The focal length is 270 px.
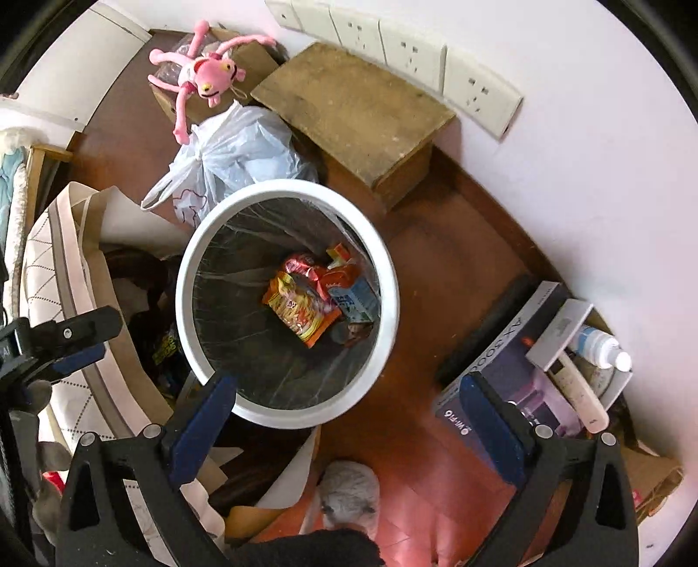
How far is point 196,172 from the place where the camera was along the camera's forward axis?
42.8 centimetres

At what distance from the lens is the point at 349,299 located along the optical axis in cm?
37.6

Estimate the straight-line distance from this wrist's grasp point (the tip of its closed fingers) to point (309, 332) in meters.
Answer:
0.29

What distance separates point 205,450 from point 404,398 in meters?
0.46

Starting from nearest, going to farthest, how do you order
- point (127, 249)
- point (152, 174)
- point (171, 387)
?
point (127, 249) < point (171, 387) < point (152, 174)

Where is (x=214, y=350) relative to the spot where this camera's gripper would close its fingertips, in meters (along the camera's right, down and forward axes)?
(-0.161, 0.028, 0.165)

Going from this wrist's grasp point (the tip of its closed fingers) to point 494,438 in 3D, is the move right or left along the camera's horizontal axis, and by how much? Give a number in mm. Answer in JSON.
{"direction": "right", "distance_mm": 51}

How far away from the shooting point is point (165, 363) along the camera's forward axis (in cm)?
52.8

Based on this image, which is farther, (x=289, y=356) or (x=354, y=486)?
(x=354, y=486)

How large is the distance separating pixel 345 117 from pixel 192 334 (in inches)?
12.70

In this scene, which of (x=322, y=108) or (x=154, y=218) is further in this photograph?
(x=154, y=218)

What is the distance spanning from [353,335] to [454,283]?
202mm

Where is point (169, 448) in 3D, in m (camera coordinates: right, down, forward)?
(-0.053, 0.045, 0.058)

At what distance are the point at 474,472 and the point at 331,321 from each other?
0.46 metres

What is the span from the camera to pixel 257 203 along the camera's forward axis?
261mm

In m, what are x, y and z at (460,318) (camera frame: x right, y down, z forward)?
(0.205, 0.037, 0.454)

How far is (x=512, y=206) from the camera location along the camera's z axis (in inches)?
13.12

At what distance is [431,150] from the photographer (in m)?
0.40

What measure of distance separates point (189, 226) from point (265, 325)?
35.5 centimetres

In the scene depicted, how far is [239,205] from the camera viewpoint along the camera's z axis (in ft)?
0.84

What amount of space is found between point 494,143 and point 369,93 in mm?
170

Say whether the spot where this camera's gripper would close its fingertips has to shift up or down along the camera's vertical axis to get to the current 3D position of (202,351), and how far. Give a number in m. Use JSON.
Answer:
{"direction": "down", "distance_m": 0.027}

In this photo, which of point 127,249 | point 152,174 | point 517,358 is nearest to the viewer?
point 517,358

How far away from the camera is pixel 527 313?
352mm

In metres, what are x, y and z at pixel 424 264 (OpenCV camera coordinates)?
(0.140, -0.060, 0.468)

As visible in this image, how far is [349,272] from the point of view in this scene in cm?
36.7

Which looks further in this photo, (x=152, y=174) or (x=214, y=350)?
(x=152, y=174)
